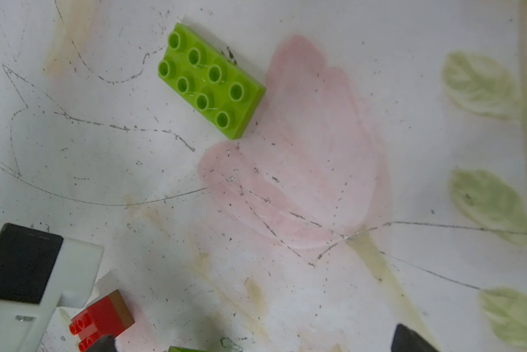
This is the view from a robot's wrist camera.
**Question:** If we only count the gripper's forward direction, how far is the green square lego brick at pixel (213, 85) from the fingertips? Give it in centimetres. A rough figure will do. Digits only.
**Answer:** 10

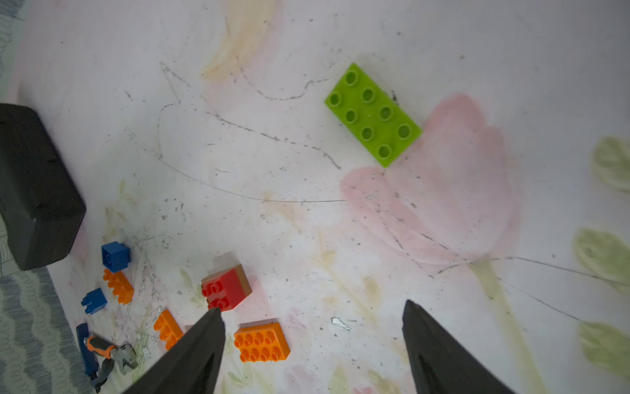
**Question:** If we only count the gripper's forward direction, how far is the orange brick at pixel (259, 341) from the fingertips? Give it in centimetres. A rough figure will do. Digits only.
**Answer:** 8

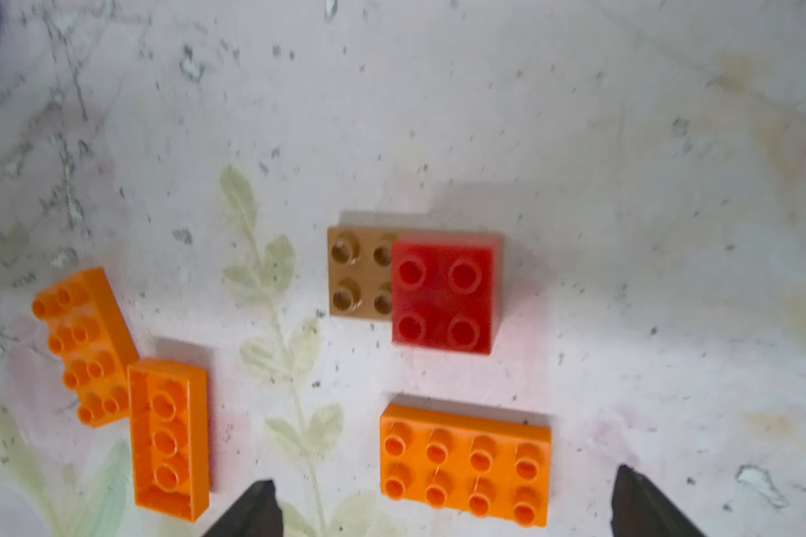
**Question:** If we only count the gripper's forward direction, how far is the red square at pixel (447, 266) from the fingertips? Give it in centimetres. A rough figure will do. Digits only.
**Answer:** 5

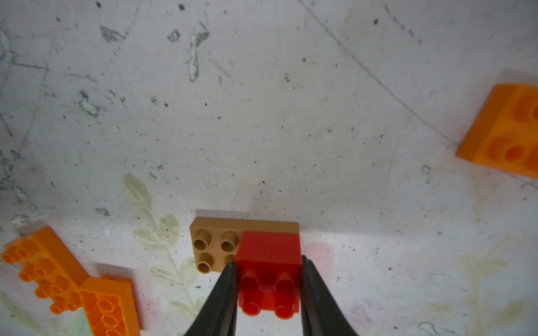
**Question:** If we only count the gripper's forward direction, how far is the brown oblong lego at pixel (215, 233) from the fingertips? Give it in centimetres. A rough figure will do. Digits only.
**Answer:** 2

